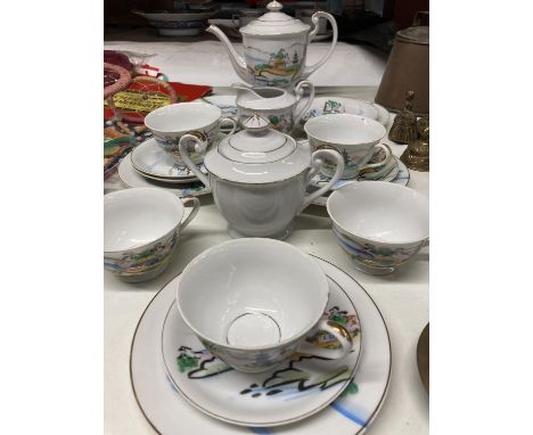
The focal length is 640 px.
Q: Next: overall length of the teapot lid at x=257, y=155. Answer in mm. Digits only.
A: 90
Q: is the saucer at x=267, y=386 thinner than 200 mm across
True or false?
A: true
